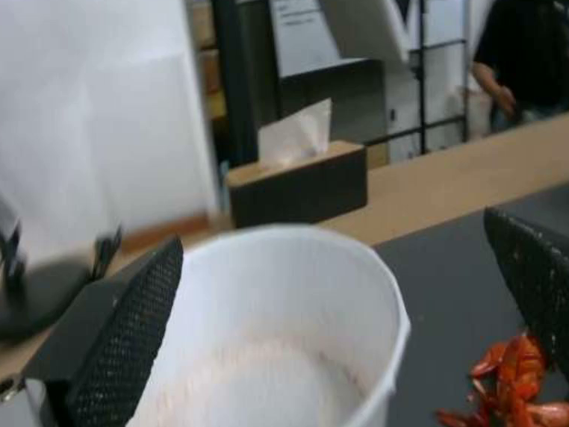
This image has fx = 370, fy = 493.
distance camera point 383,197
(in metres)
Roughly 0.651 m from the viewpoint.
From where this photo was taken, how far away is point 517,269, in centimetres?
I'd estimate 9.5 cm.
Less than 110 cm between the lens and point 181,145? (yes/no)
Yes
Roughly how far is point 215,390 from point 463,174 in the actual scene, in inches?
Close to 23.0 in.
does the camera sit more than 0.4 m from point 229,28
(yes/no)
Yes
